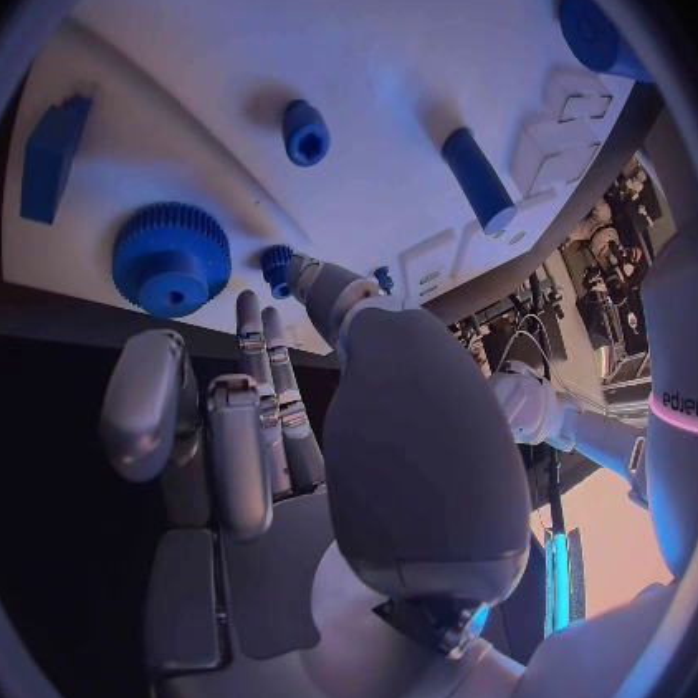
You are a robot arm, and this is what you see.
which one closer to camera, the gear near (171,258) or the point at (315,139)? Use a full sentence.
Looking at the gear near (171,258) and the point at (315,139), the camera sits closer to the point at (315,139).
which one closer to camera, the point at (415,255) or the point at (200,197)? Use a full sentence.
Looking at the point at (415,255) and the point at (200,197), the camera sits closer to the point at (200,197).
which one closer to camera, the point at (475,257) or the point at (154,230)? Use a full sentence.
Looking at the point at (475,257) and the point at (154,230), the camera sits closer to the point at (154,230).
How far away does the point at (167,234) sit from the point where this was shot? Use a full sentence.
The distance from the camera to the point at (167,234) is 6.8 cm.
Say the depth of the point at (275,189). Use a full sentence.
The camera is separated from the point at (275,189) by 8.2 cm.
